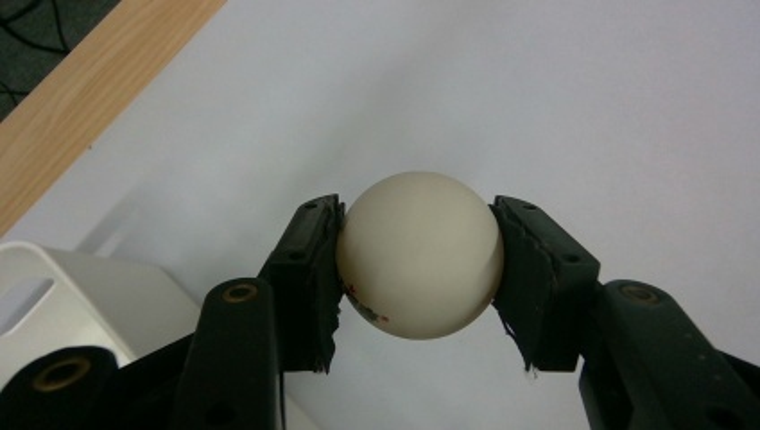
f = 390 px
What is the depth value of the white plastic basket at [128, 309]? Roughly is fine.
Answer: ~0.18 m
